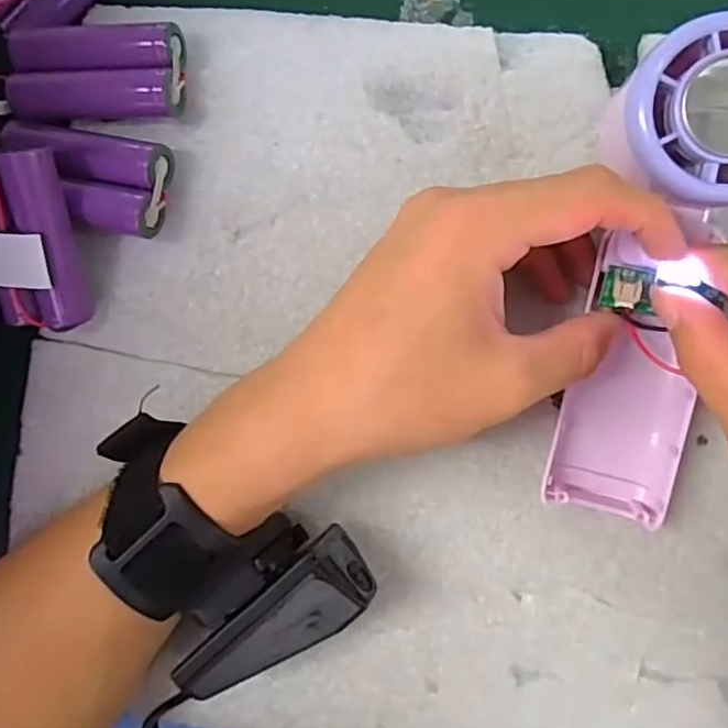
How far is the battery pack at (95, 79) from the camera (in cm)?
26.4
